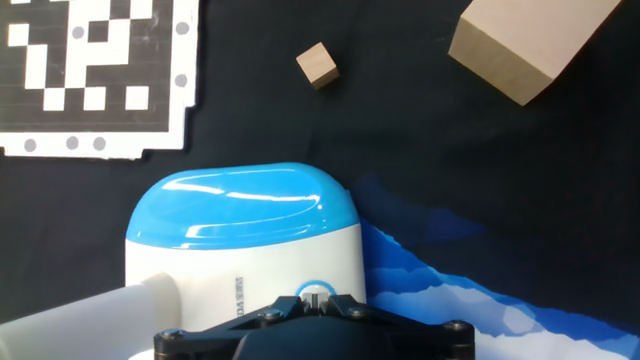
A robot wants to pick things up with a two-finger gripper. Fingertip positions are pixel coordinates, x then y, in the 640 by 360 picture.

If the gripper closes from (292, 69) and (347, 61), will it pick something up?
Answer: Yes

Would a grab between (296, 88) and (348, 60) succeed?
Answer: Yes

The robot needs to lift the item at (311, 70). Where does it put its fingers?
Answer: [[294, 86], [345, 51]]

